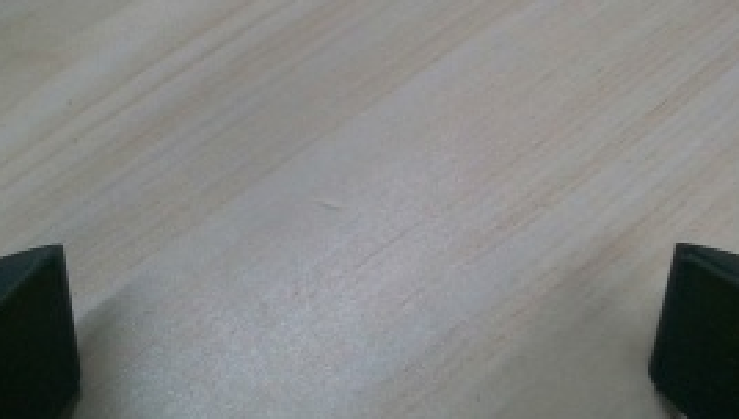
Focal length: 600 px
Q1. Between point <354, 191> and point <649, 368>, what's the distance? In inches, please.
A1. 2.9

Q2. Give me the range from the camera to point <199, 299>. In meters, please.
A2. 0.130

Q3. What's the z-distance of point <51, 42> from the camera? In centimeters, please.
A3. 16.0

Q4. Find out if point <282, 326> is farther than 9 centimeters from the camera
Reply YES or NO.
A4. YES

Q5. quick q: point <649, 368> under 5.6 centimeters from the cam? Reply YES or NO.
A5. NO

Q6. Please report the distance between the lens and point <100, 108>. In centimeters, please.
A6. 15.1

